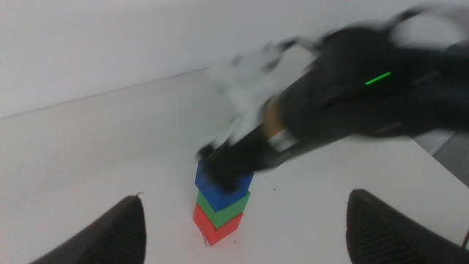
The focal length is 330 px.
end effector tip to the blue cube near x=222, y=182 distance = 24.8 cm.
